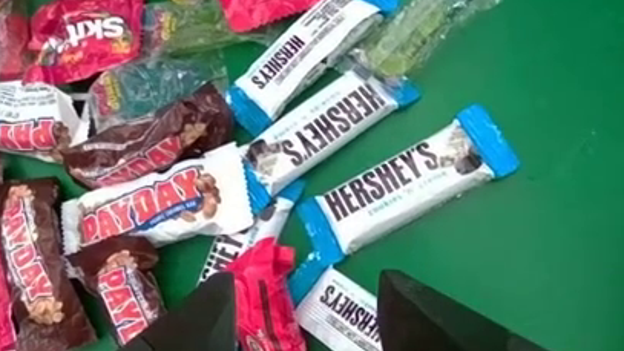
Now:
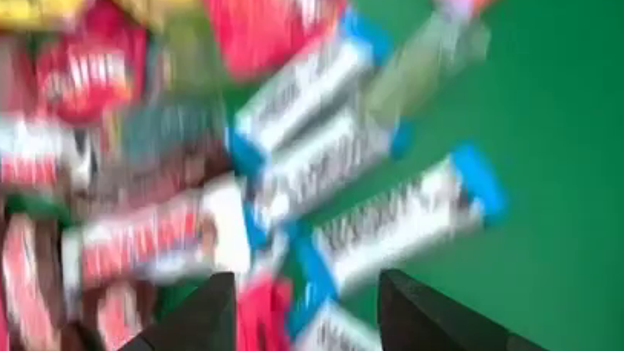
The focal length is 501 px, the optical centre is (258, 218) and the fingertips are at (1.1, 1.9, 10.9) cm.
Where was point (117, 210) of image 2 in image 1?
[116, 174]
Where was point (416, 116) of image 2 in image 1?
[423, 74]
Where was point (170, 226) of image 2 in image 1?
[171, 190]
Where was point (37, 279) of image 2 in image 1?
[37, 245]
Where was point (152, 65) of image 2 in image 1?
[151, 24]
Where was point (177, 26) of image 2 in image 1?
out of view
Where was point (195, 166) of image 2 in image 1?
[195, 129]
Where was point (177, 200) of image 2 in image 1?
[176, 163]
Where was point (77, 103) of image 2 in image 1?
[74, 66]
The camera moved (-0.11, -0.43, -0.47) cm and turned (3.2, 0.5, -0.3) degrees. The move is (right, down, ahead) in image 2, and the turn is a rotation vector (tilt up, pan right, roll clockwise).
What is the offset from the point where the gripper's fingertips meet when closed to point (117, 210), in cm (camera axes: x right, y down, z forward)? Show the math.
Match in image 1: (116, 174)
Lens distortion: small
With the camera's turn undone = (116, 174) rotated by (-3.2, -0.5, 0.3) degrees = (112, 201)
Shift in y = 201 - 210 = -9 px, too small to triangulate
Estimated depth ≈ 24.6 cm
Right of the camera = (x - centre x) · depth / focal length = (117 - 258) · 24.6 / 501 = -6.9 cm
Down from the camera = (y - centre y) · depth / focal length = (210 - 218) · 24.6 / 501 = -0.4 cm
Offset = (right, down, depth) - fingertips = (-6.9, -0.4, 24.6) - (1.1, 1.9, 10.9) = (-8.0, -2.3, 13.7) cm
If I closed now, would that point be between the fingertips? no
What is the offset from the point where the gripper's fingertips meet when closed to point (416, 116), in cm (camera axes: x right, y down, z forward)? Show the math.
Match in image 1: (423, 74)
Lens distortion: small, but there's too little parallax to triangulate reliably
Estimated depth ≈ 24.2 cm
Right of the camera = (x - centre x) · depth / focal length = (416 - 258) · 24.2 / 501 = 7.6 cm
Down from the camera = (y - centre y) · depth / focal length = (116 - 218) · 24.2 / 501 = -4.9 cm
Offset = (right, down, depth) - fingertips = (7.6, -4.9, 24.2) - (1.1, 1.9, 10.9) = (6.5, -6.8, 13.3) cm
If I closed now, would that point be between the fingertips? no
